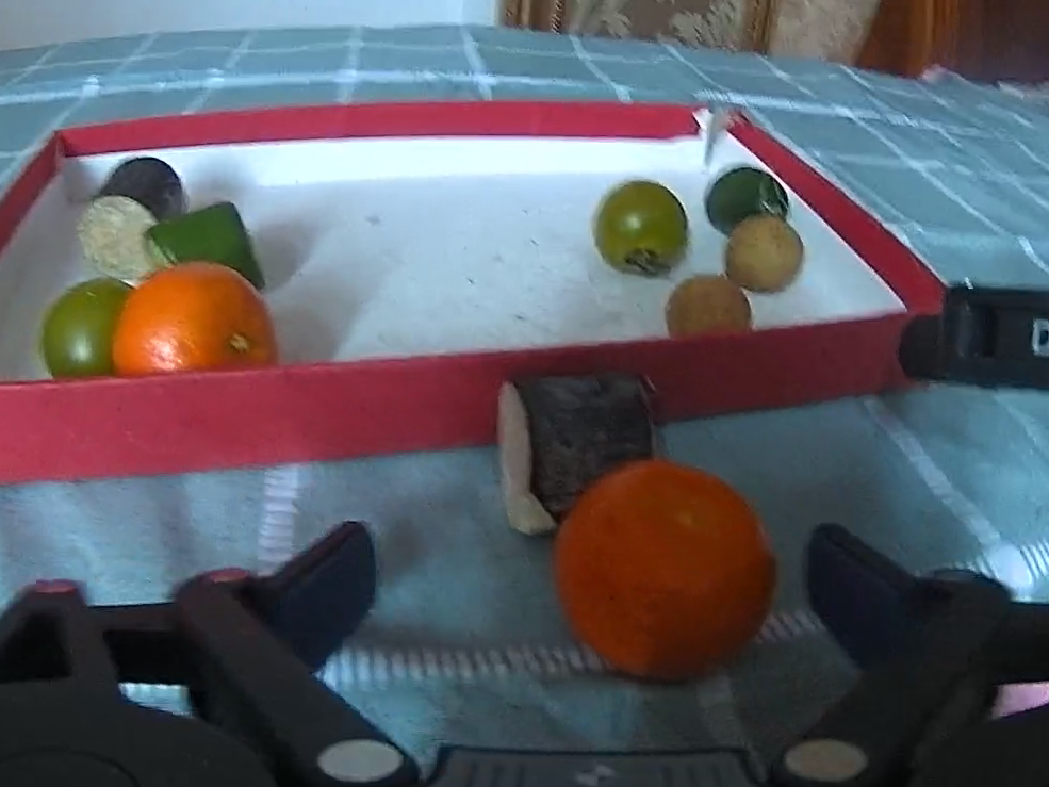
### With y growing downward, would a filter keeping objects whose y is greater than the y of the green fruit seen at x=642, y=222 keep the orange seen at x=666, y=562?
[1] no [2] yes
[2]

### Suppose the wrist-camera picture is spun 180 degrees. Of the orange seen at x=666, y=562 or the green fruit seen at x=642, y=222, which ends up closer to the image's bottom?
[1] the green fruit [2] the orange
[1]

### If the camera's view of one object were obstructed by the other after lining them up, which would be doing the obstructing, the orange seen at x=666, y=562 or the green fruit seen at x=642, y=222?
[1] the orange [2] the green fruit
[1]

